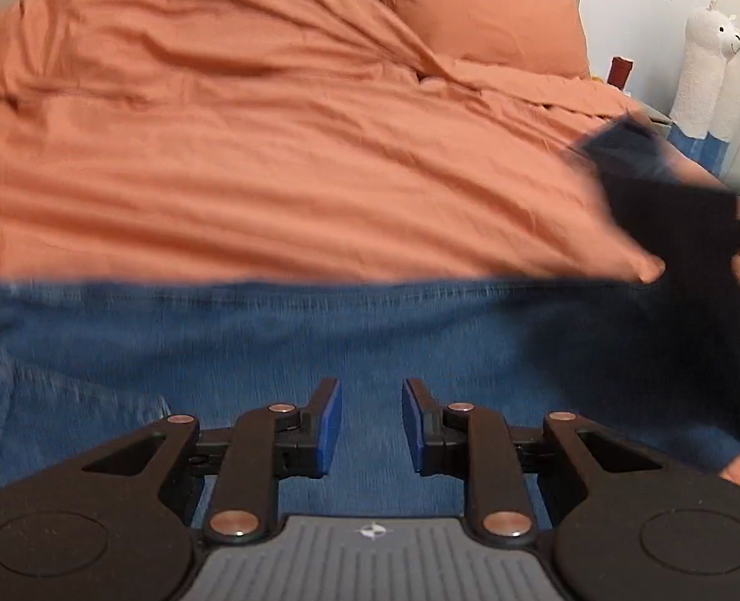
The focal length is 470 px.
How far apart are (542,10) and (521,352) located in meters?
1.133

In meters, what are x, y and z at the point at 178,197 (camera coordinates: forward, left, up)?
(0.397, 0.180, 0.095)

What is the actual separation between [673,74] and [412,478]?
2.475 meters

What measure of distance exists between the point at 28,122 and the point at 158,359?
1.602ft

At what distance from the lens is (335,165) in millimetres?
505

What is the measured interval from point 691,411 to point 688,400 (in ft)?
0.036

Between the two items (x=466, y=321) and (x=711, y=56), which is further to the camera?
(x=711, y=56)

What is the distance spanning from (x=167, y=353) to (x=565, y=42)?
1.281 m

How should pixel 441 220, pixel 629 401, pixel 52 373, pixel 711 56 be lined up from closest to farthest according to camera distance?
pixel 52 373
pixel 629 401
pixel 441 220
pixel 711 56

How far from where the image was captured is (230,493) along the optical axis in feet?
0.227

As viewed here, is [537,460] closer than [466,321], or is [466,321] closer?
[537,460]

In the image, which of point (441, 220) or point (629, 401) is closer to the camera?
point (629, 401)

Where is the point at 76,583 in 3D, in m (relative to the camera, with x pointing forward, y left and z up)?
(0.042, 0.037, -0.037)

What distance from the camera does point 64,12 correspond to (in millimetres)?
552

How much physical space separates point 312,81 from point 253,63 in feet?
0.339

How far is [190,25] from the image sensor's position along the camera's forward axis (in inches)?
25.03

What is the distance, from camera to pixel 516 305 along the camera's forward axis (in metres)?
0.378

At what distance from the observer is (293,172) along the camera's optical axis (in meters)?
0.476

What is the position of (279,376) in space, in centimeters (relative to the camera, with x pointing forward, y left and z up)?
(28.9, 5.7, -4.9)

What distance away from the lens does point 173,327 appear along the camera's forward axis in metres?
0.293

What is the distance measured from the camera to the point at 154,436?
0.086 m

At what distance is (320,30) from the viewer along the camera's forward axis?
0.732 metres

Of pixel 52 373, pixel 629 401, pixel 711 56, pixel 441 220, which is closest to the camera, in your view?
pixel 52 373
